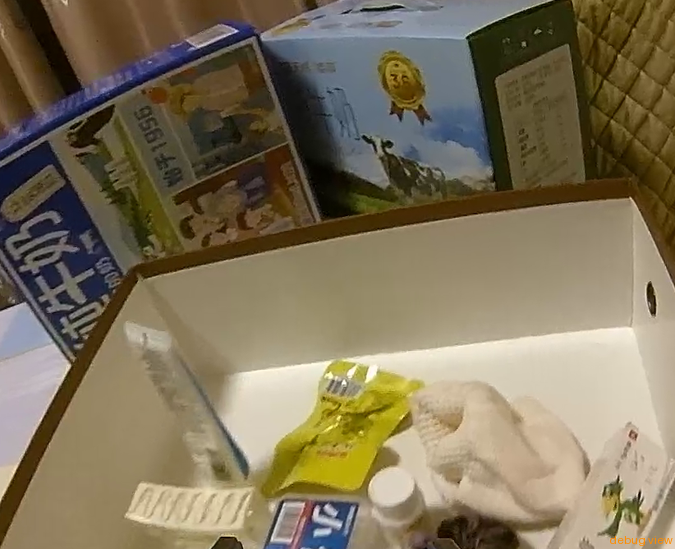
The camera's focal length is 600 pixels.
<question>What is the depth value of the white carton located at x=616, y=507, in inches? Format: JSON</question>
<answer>{"value_in": 10.3}</answer>
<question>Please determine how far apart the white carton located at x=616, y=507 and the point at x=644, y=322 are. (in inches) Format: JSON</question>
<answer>{"value_in": 5.6}</answer>
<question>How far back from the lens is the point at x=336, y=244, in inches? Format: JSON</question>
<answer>{"value_in": 15.7}</answer>
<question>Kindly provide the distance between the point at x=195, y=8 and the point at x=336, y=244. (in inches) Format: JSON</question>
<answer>{"value_in": 47.1}</answer>
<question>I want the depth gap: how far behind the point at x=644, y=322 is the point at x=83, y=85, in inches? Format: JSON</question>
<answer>{"value_in": 43.1}</answer>
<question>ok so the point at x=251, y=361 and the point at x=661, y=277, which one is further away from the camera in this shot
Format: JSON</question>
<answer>{"value": "point at x=251, y=361"}</answer>
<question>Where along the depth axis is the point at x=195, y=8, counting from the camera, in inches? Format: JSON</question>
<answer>{"value_in": 53.5}</answer>
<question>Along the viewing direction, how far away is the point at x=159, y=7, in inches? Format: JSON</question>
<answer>{"value_in": 53.1}</answer>
